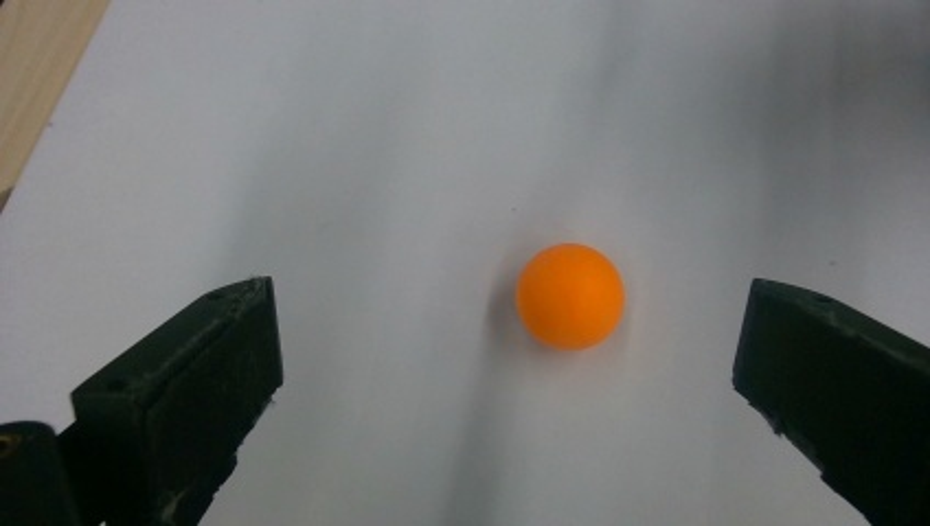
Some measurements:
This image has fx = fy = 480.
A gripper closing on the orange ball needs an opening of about 3.7 cm.
